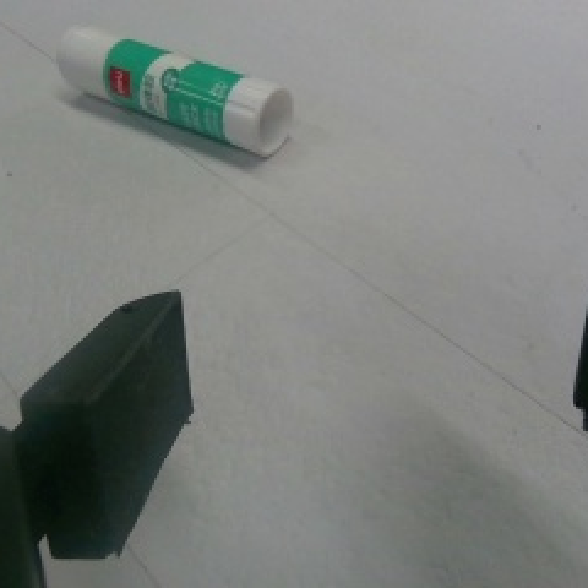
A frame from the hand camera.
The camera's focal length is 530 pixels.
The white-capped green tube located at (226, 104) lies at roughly 18.5 cm from the camera.
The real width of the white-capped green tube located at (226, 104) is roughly 2.4 cm.
